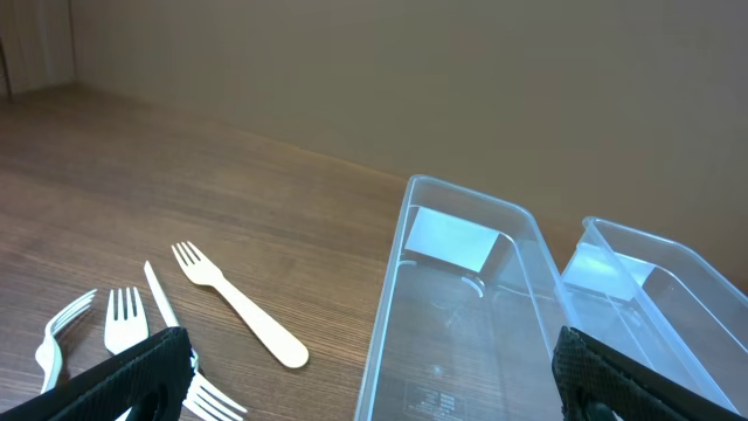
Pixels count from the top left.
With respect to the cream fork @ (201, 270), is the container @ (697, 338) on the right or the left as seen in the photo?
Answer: right
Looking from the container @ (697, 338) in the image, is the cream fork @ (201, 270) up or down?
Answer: up
